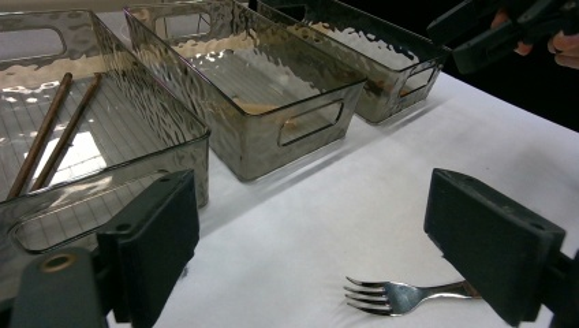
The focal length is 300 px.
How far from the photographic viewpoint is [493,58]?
231mm

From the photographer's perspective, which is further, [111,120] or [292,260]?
[111,120]

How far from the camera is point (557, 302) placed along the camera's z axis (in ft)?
0.200

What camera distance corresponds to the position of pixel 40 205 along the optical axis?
15.0cm

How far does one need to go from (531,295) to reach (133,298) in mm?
89

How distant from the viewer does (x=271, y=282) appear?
21.2 cm

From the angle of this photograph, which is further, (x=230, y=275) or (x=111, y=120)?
(x=111, y=120)

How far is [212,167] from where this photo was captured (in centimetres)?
28.6

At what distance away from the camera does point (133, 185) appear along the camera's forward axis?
249 millimetres

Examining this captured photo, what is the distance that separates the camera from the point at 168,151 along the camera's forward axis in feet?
0.604

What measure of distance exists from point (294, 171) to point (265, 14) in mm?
281

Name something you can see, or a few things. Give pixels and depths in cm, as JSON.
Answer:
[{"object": "tines", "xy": [369, 294], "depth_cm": 21.5}]

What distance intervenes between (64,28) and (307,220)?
0.333 meters

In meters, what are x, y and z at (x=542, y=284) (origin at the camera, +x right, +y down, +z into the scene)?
(0.055, 0.026, 0.064)

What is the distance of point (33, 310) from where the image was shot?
48 millimetres

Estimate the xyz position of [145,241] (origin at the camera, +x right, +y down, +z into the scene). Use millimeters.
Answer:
(-32, 17, 66)

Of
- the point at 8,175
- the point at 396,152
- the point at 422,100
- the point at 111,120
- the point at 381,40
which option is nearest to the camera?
the point at 8,175

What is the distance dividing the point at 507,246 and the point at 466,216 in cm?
1.3
